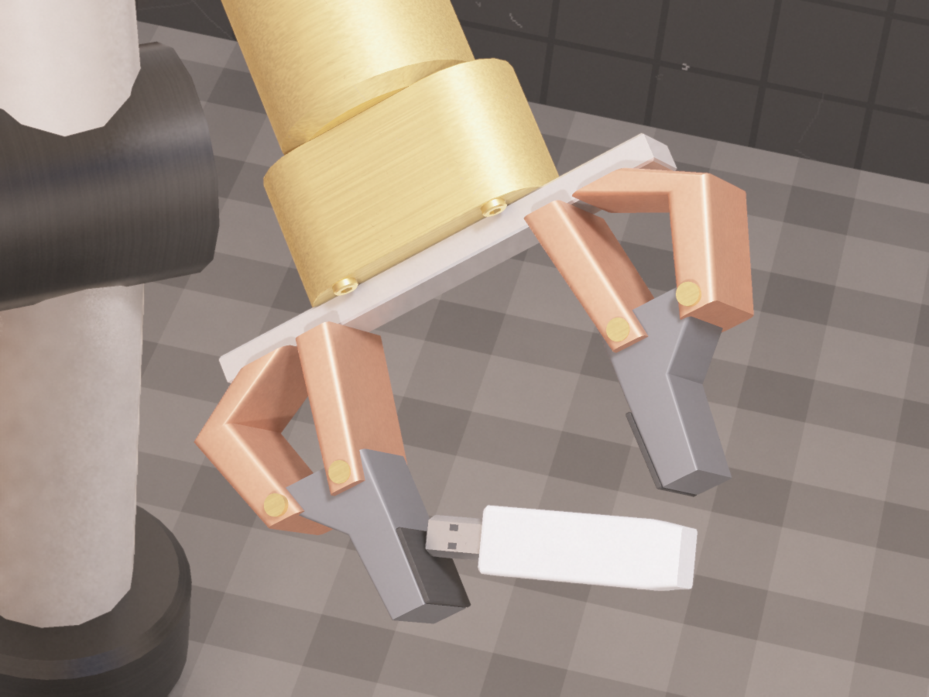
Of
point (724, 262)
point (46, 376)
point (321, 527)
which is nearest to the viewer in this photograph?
point (724, 262)

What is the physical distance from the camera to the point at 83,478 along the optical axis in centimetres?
94.6

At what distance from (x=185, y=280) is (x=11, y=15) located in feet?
1.038

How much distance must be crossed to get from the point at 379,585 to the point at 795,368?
0.560 metres

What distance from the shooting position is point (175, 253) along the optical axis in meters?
0.899

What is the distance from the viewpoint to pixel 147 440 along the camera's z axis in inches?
43.44

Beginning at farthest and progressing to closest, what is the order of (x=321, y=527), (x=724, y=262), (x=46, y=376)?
(x=46, y=376)
(x=321, y=527)
(x=724, y=262)

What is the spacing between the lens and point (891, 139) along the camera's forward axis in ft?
4.103

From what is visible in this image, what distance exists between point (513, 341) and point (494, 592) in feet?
0.424

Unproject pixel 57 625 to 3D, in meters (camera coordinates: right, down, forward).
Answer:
(-0.123, 0.083, 0.982)

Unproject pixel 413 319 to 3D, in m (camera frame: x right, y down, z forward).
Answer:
(-0.018, -0.010, 1.166)

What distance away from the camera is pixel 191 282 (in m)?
1.171

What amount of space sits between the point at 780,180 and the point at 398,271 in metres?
0.635

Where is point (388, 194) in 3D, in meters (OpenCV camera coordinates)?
(-0.015, -0.030, 0.628)

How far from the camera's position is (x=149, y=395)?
1.121 meters

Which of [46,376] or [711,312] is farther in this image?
[46,376]

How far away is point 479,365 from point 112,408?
0.239 m

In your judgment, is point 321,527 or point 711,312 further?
point 321,527

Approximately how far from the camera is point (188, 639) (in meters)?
1.022

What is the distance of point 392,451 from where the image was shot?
25.34 inches

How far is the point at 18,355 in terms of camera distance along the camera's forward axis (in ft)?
3.005

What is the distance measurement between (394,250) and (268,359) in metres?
0.034

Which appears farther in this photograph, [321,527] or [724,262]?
[321,527]
